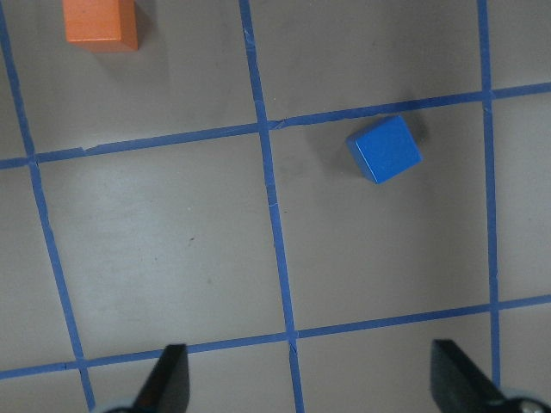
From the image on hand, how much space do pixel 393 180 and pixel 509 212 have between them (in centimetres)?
13.6

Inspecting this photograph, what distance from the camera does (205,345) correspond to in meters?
0.46

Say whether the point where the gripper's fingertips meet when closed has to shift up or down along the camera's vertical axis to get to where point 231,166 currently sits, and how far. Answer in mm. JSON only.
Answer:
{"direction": "up", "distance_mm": 100}

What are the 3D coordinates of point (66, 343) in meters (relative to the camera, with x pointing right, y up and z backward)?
(-0.242, -0.158, -0.458)

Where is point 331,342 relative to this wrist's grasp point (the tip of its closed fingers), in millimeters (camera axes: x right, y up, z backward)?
(52, -102, -307)

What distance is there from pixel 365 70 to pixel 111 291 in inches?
14.35

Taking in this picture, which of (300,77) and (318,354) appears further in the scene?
(318,354)

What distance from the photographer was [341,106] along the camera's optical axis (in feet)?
1.37

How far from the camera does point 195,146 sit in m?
0.42

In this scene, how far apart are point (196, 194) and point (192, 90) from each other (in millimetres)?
107

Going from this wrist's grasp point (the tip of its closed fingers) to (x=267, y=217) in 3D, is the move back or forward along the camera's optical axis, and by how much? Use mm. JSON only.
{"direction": "forward", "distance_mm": 278}

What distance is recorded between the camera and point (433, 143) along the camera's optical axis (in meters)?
0.43

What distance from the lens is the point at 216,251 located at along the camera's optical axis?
17.46 inches

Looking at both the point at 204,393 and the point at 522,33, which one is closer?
the point at 522,33

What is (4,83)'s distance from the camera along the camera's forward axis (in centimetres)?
40.4

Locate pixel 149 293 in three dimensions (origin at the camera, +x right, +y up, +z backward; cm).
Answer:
(-14.4, -9.8, -45.0)

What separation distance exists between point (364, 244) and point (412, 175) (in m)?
0.09

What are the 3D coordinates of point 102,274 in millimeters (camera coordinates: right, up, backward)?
(-194, -76, -444)

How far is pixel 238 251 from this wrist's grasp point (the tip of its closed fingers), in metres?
0.29

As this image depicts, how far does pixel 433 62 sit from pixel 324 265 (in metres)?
0.24

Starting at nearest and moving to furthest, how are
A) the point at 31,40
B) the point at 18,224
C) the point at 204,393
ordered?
1. the point at 31,40
2. the point at 18,224
3. the point at 204,393

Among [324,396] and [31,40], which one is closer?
[31,40]

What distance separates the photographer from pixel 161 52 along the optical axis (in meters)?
0.40

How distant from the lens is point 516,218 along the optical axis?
0.45 metres

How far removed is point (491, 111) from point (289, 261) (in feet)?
0.88

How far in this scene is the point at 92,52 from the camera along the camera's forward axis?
39.6 cm

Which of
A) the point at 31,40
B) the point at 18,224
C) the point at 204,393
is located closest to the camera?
the point at 31,40
